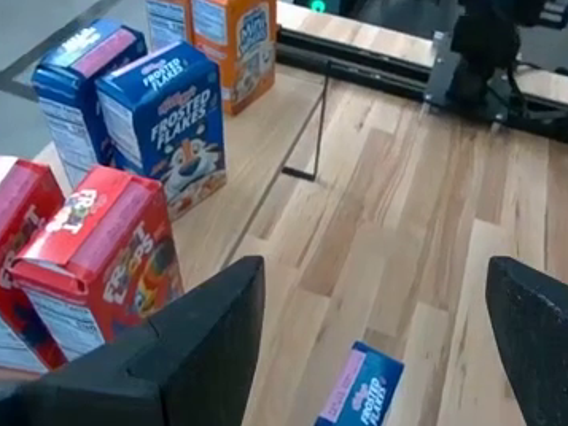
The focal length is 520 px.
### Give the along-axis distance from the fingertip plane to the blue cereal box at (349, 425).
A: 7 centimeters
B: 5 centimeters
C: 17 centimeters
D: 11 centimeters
C

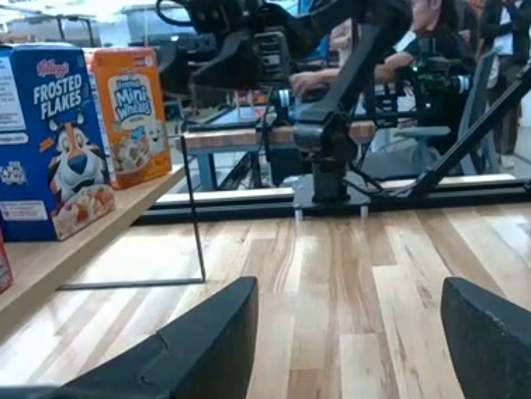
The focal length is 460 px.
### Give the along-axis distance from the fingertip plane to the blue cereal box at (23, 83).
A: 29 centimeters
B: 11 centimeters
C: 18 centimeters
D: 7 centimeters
C

